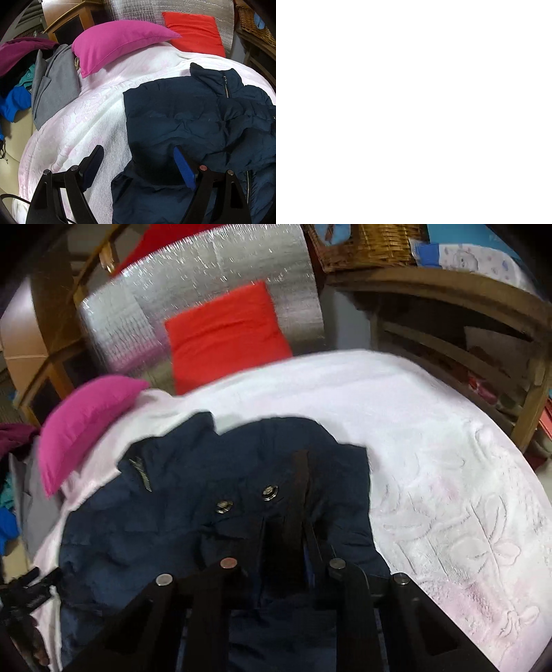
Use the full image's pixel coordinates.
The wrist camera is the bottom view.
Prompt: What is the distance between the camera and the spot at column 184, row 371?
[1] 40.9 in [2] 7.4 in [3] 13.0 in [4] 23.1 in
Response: [4]

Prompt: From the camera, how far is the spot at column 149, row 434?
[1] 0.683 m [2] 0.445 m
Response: [2]

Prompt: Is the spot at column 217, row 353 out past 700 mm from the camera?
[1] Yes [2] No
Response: [2]

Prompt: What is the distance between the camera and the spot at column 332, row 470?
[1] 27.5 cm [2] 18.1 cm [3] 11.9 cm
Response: [2]

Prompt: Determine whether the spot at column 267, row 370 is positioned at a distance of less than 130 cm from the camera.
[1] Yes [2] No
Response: [1]

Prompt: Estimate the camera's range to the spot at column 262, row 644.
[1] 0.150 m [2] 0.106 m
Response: [2]

